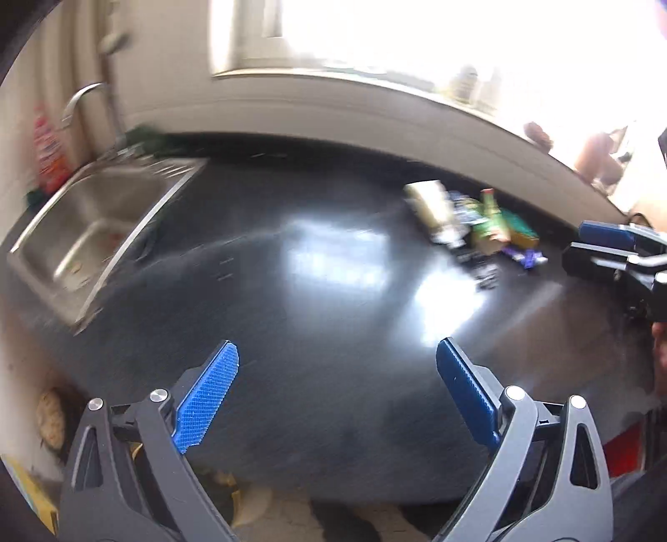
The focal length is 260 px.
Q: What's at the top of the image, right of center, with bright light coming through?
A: It's a window.
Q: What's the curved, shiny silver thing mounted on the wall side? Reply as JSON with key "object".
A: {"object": "faucet"}
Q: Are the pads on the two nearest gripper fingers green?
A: No, they're blue.
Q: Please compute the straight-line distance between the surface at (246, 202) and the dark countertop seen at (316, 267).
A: Approx. 16.5 centimeters.
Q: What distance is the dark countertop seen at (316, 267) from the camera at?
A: Approx. 30.9 centimeters.
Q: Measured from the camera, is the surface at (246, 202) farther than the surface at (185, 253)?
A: Yes.
